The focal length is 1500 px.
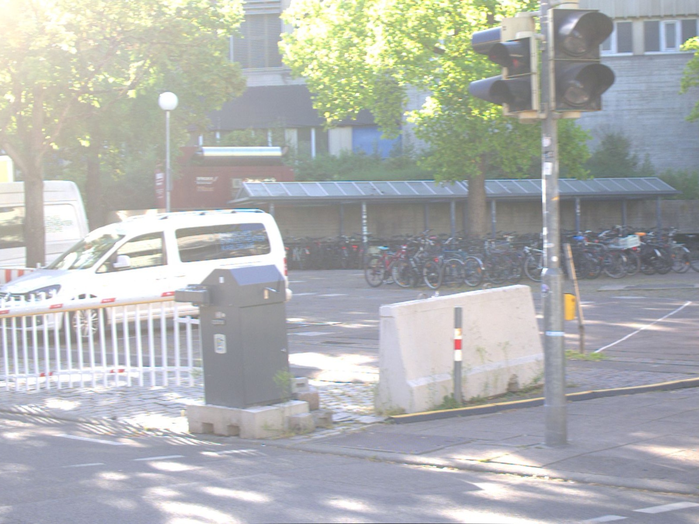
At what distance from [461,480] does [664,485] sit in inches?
54.5

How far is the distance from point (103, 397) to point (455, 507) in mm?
7909

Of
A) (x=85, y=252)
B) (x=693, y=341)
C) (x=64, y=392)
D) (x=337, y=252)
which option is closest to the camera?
(x=64, y=392)

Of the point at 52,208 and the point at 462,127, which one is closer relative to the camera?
the point at 52,208

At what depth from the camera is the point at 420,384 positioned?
43.9 ft

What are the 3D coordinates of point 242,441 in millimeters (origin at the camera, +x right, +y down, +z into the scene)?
(-914, 1523, 12785)

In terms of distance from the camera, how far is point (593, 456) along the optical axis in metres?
10.7

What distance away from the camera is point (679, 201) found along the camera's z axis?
176 feet

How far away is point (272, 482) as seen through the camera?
33.8ft

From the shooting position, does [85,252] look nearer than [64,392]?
No

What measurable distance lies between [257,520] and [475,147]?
2821 centimetres

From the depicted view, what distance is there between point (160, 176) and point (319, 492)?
4437cm

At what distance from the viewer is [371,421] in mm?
13409

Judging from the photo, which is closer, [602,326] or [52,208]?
[602,326]

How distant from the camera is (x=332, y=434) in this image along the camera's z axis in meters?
12.8

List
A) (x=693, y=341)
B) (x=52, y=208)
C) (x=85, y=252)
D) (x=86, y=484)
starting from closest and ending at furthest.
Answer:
(x=86, y=484) → (x=693, y=341) → (x=85, y=252) → (x=52, y=208)

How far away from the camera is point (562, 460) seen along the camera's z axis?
10658mm

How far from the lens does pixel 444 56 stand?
3655 centimetres

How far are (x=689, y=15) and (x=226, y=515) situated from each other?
187ft

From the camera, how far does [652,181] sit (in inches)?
2001

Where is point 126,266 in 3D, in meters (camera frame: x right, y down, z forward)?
(-3.37, 0.06, 22.67)

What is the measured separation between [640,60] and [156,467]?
54.1 meters

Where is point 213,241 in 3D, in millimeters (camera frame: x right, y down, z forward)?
(-2164, -321, 23942)
